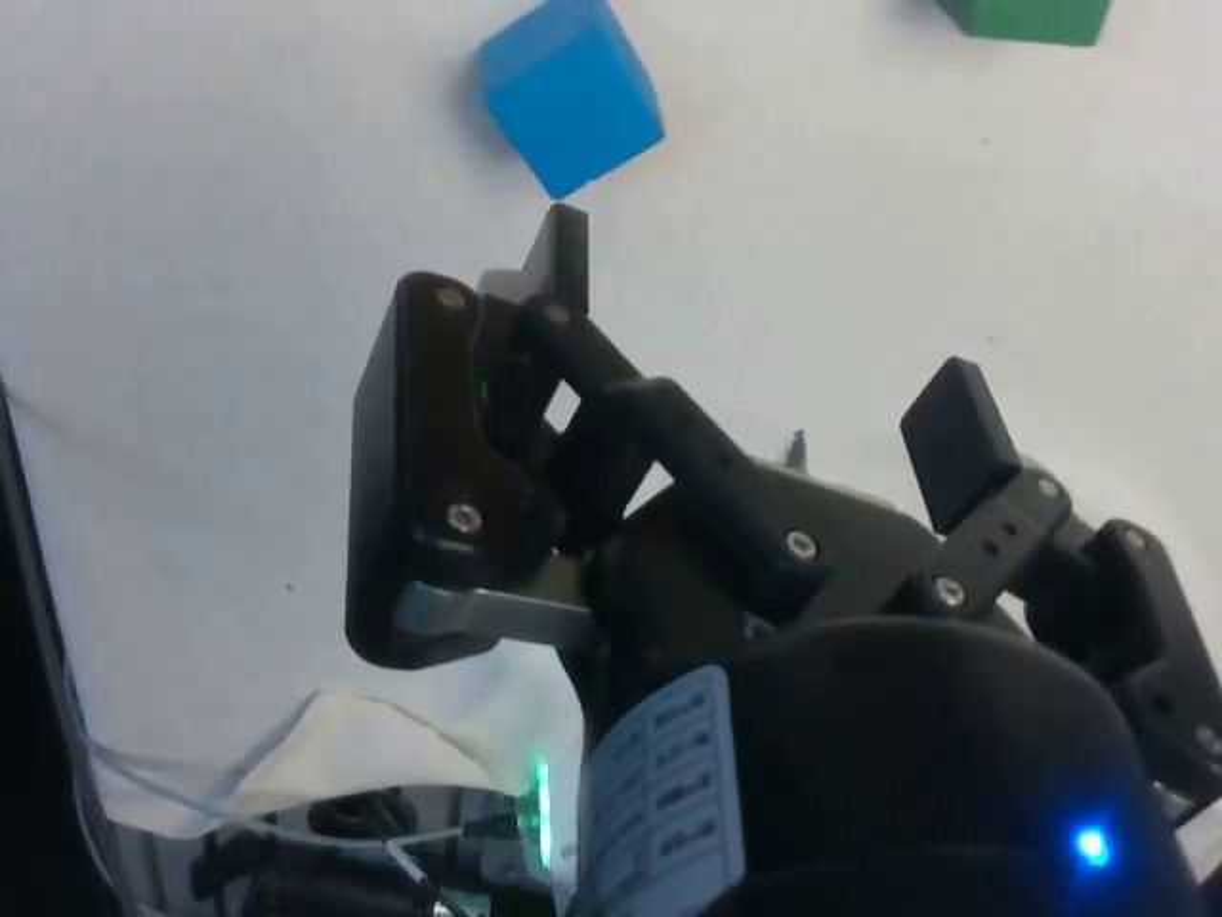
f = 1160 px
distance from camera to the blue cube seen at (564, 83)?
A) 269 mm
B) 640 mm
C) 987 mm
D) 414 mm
D) 414 mm

